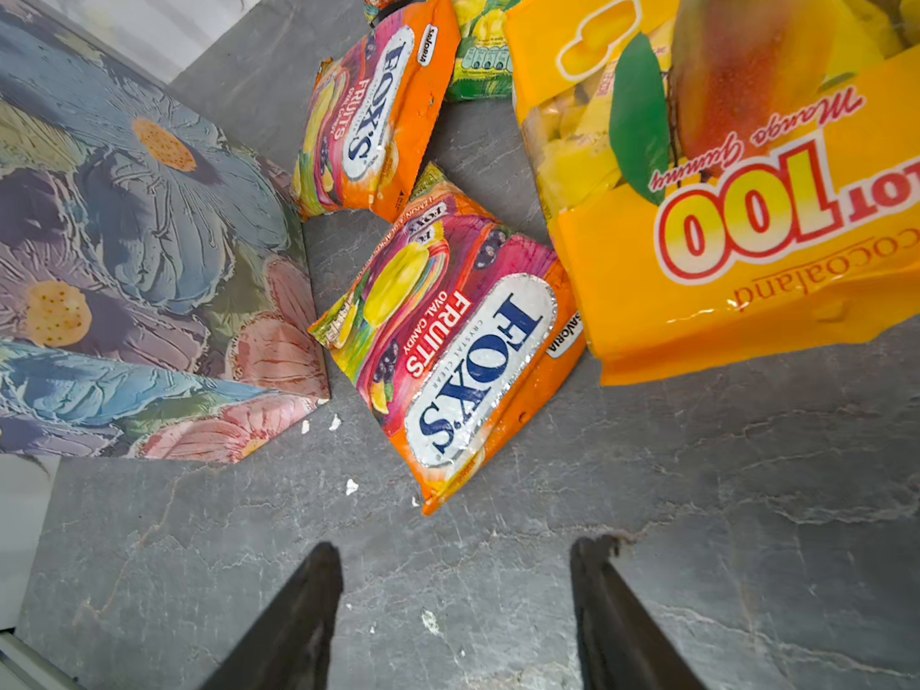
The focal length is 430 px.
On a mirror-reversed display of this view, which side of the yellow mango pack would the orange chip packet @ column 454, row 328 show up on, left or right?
right

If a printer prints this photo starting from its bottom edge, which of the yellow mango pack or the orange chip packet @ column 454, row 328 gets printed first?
the orange chip packet

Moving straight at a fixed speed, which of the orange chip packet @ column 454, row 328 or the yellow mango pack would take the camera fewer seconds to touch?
the yellow mango pack

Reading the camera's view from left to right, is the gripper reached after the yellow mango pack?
no

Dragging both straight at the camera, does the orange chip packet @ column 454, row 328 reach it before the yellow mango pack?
no

